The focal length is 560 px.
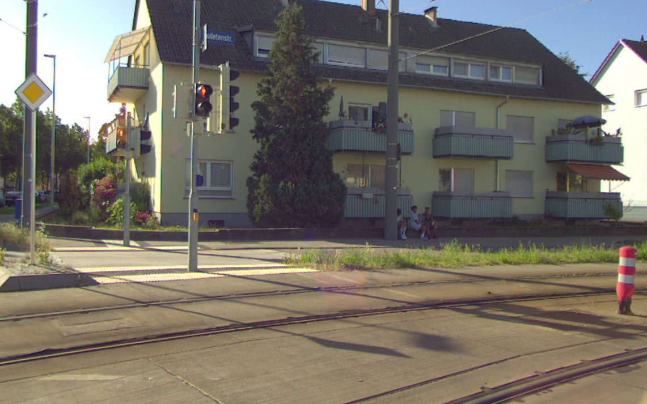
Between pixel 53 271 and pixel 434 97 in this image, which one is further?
pixel 434 97

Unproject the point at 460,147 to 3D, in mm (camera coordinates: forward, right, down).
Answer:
(27446, 6281, -2465)

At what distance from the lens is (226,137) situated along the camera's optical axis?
2341 cm

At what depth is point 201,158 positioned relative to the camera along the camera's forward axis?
23147mm

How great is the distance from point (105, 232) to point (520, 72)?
2406 cm

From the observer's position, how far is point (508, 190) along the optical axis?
30958 mm

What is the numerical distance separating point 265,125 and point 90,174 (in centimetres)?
1034

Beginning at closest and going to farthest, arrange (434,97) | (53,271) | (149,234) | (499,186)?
(53,271) → (149,234) → (434,97) → (499,186)

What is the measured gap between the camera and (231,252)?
1266cm

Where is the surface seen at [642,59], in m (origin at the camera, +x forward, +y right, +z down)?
(39.88, 20.55, -9.02)

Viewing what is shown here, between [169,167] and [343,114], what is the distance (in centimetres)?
781

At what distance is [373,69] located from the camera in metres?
26.6

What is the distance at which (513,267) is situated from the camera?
11278 millimetres

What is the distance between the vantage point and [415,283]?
885 centimetres

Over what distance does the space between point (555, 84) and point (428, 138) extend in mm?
9213

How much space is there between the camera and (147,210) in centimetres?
2333

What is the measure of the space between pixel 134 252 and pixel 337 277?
198 inches

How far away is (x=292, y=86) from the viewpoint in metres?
19.9

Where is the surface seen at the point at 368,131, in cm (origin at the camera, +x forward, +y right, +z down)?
(2507, 192, -300)

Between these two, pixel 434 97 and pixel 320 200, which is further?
pixel 434 97

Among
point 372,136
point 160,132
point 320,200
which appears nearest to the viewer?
point 320,200

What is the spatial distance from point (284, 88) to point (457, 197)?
10835 mm

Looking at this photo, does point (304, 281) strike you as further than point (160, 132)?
No
